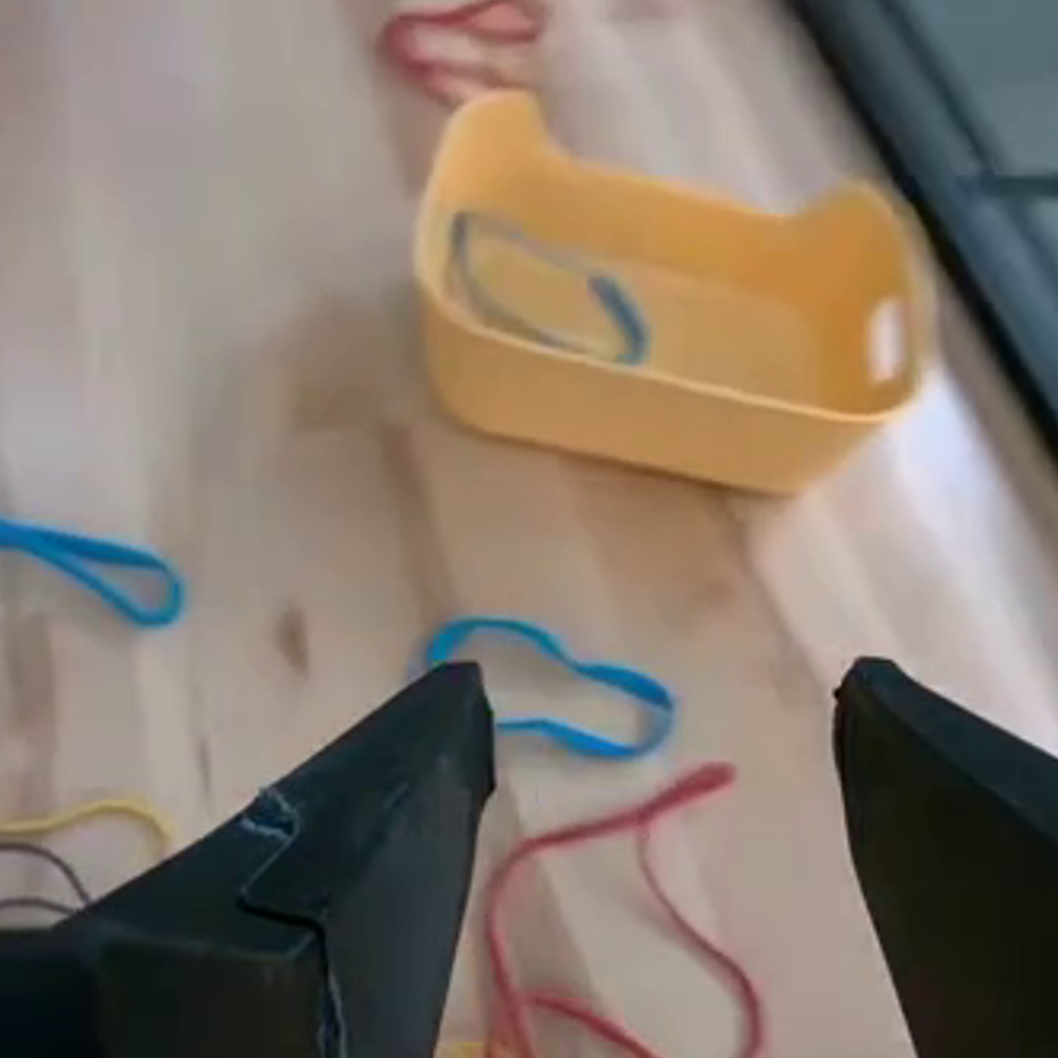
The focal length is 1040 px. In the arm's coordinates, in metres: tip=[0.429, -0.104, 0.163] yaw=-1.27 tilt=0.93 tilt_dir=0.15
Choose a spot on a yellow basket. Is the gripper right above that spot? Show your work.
Yellow basket: pixel (782, 301)
Where the gripper would land: (486, 977)
Gap right in the image: about 0.094 m
Gap up in the image: about 0.230 m
Image right, in the arm's axes = (cos(yaw), sin(yaw)) = (cos(-1.27), sin(-1.27)) = (0.296, -0.955)
Image up, in the arm's axes = (-sin(yaw), cos(yaw)) = (0.955, 0.296)
Move = gap right * image right + gap up * image up = 0.094 * (0.296, -0.955) + 0.230 * (0.955, 0.296) = (0.247, -0.022) m
Goal = tip + move = (0.429, -0.104) + (0.247, -0.022) = (0.676, -0.126) m
Distance to move = sqrt(0.247^2 + (-0.022)^2) = 0.248 m
Lined up (within 0.02 m)? 0.248 >= 0.02, so no
